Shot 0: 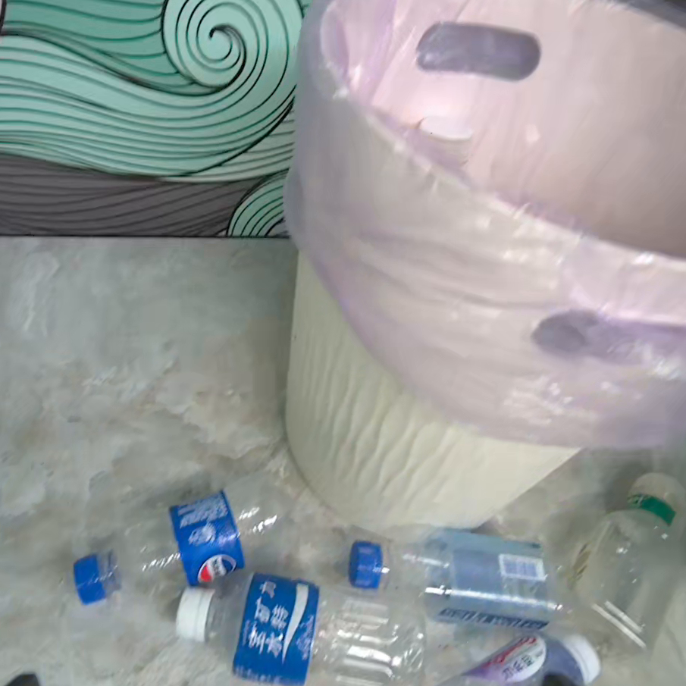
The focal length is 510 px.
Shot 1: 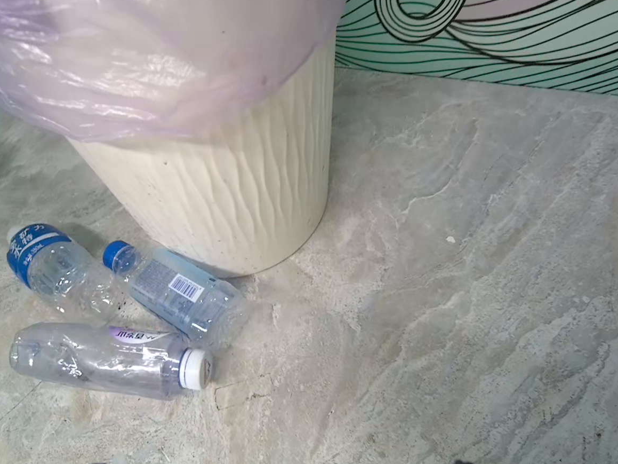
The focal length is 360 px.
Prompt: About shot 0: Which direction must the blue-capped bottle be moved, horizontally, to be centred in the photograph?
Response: right

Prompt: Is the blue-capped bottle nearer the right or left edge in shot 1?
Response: left

